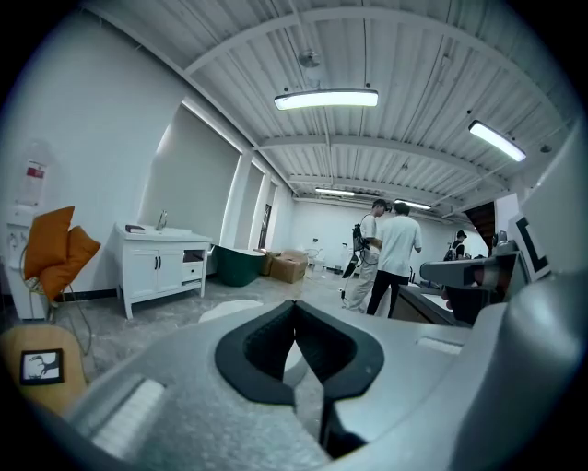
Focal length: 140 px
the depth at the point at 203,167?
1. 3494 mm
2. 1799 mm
2. 1799 mm
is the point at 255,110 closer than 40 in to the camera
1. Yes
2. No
2. No
